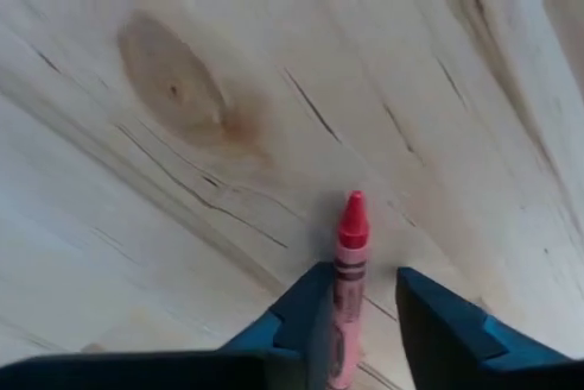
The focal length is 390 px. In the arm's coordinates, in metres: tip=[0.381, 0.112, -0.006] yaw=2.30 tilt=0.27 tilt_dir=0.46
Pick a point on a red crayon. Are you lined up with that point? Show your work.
Red crayon: pixel (355, 226)
Where the gripper would land: (372, 280)
Offset right in the image ≈ -0.005 m
Offset up in the image ≈ 0.023 m
Image right, in the arm's axes = (cos(yaw), sin(yaw)) = (cos(2.30), sin(2.30)) = (-0.666, 0.746)
Image up, in the arm's axes = (-sin(yaw), cos(yaw)) = (-0.746, -0.666)
Move = offset right × image right + offset up × image up = -0.005 × (-0.666, 0.746) + 0.023 × (-0.746, -0.666) = (-0.014, -0.019) m
New position = tip + move = (0.381, 0.112) + (-0.014, -0.019) = (0.367, 0.093) m
Distance to move = √((-0.014)² + (-0.019)²) = 0.024 m
Lined up (within 0.02 m)? 0.024 ≥ 0.02, so no
